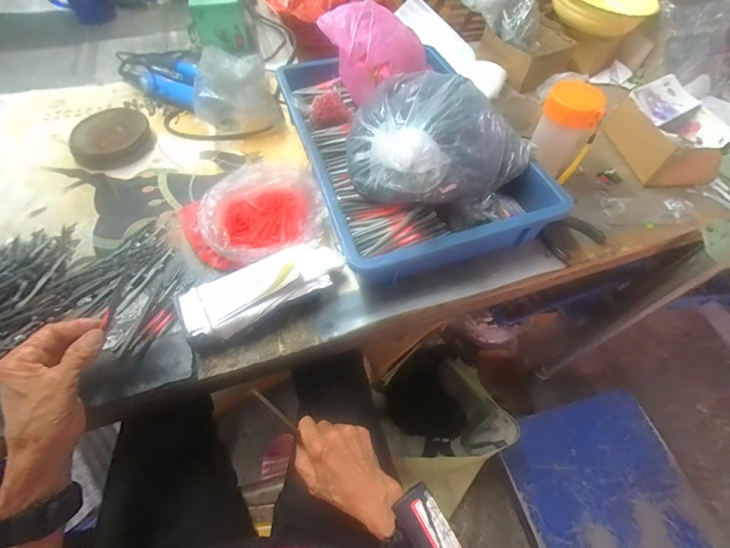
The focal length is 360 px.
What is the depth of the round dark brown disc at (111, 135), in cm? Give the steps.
Edges: (68, 141), (154, 142)
Actual span ≈ 13.6 cm
Apparent span = √((154 − 68)² + (142 − 141)²) = 86 px
Distance from the camera = focal length × actual span ÷ apparent span = 360 × 13.6 ÷ 86 = 56.9 cm
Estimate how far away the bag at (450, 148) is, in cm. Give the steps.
Edges: (346, 147), (532, 147)
Actual span ≈ 23.4 cm
Apparent span = 532 − 346 = 186 px
Distance from the camera = focal length × actual span ÷ apparent span = 360 × 23.4 ÷ 186 = 45.3 cm
